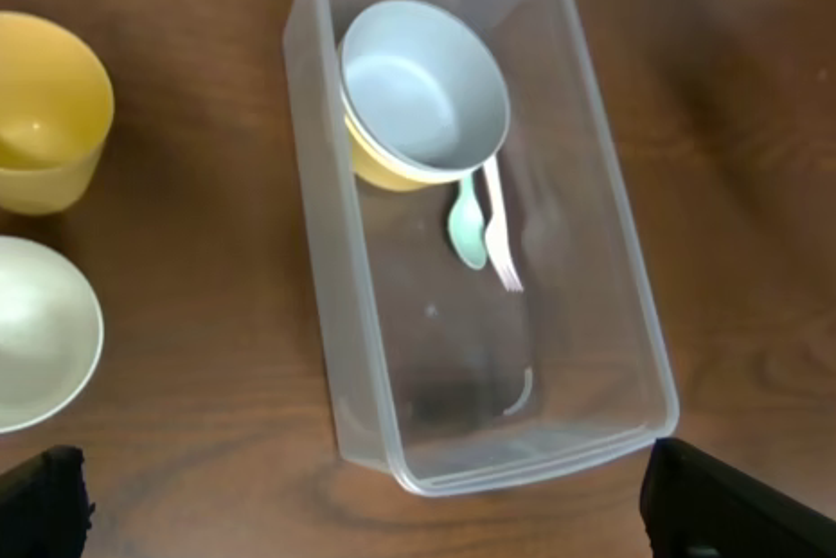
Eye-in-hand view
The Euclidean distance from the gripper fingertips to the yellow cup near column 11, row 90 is 28.7 cm.
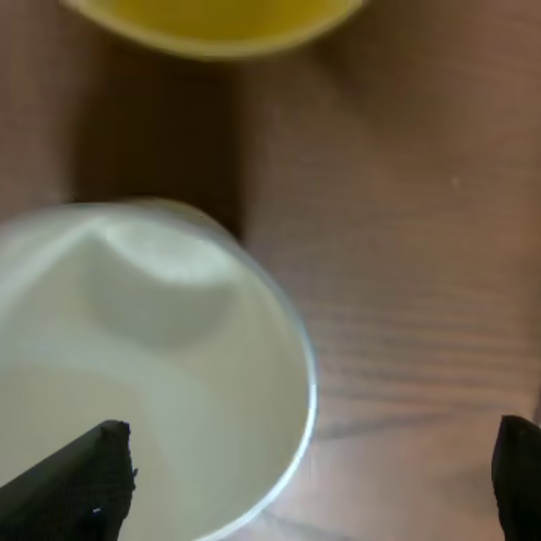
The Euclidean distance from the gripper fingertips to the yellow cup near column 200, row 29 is 12.9 cm.
